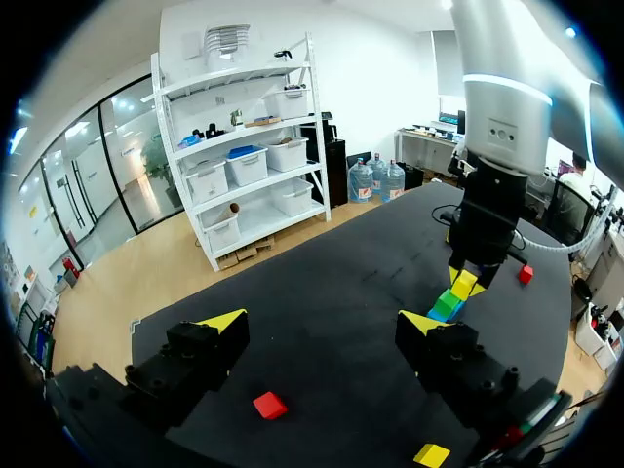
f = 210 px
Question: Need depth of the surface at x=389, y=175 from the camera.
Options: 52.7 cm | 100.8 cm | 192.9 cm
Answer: 192.9 cm

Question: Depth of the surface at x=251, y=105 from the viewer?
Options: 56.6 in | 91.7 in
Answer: 56.6 in

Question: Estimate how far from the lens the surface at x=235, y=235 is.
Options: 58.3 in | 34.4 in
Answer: 58.3 in

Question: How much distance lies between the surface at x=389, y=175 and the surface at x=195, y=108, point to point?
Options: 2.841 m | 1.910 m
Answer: 1.910 m

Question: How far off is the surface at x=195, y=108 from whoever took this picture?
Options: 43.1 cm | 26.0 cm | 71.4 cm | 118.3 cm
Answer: 118.3 cm

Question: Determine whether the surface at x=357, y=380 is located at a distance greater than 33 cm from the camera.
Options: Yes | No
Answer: No

